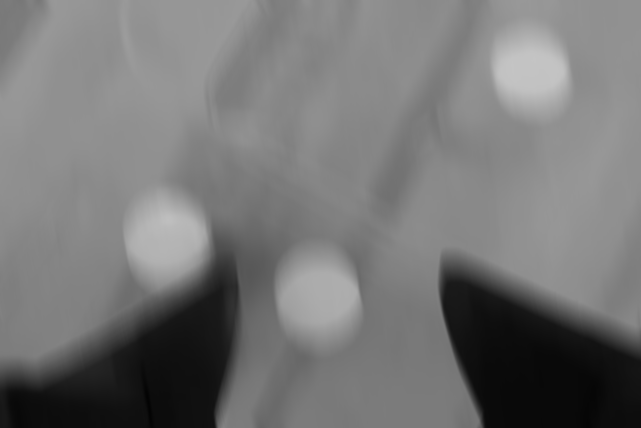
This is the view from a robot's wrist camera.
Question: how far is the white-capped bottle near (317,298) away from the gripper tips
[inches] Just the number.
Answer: 1.2

